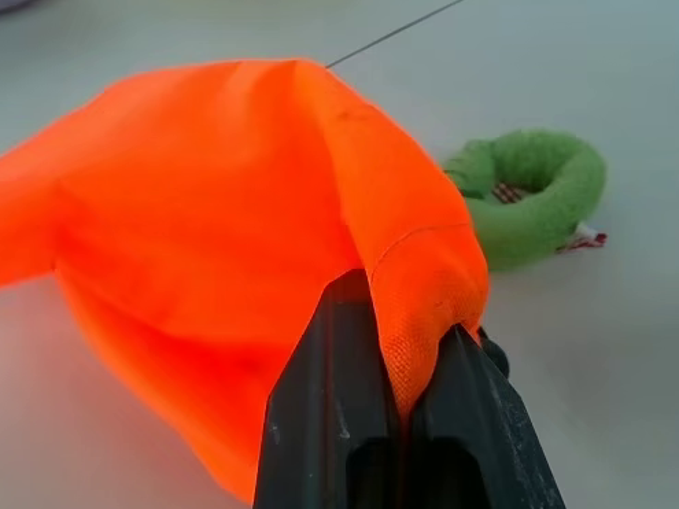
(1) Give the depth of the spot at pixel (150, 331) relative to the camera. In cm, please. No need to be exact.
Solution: Roughly 16 cm.
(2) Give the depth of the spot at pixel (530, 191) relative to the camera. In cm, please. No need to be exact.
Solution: Roughly 22 cm.
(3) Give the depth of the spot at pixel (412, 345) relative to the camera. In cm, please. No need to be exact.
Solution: Roughly 7 cm.
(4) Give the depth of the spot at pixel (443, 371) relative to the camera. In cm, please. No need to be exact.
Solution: Roughly 7 cm.
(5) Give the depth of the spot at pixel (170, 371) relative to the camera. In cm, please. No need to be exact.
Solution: Roughly 15 cm.
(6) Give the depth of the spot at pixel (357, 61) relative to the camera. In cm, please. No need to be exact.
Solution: Roughly 29 cm.
